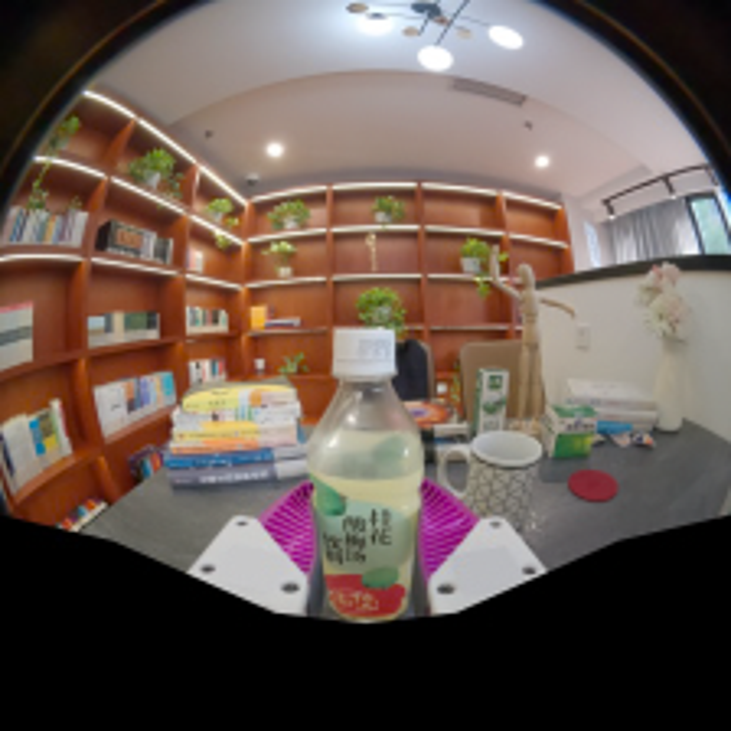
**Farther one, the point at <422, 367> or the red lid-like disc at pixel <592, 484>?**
The point at <422, 367>.

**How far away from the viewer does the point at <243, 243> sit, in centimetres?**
233 cm.

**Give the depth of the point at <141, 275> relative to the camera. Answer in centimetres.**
135 cm.

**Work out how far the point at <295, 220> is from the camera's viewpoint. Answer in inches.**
89 in.

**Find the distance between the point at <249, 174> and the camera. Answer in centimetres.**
204 cm.

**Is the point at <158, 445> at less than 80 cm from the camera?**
No.

